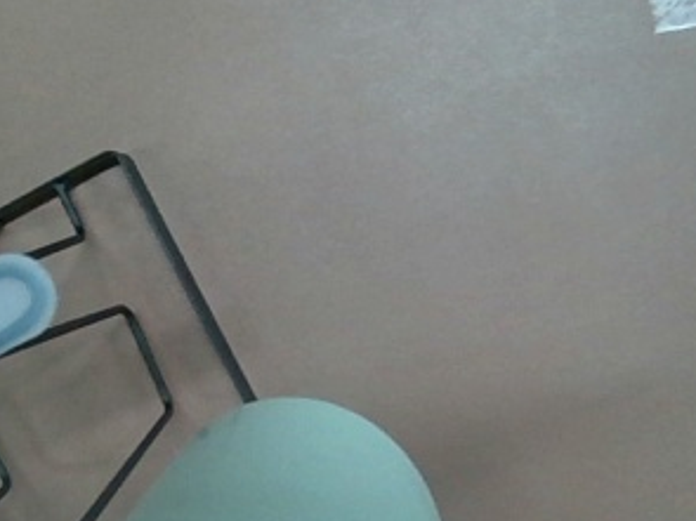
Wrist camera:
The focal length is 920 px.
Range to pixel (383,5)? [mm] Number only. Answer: 334
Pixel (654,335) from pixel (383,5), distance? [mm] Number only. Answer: 153
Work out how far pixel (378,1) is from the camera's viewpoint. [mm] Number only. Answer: 334
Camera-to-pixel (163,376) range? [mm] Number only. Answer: 346
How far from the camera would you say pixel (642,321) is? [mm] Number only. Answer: 331
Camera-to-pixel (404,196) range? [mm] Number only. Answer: 336
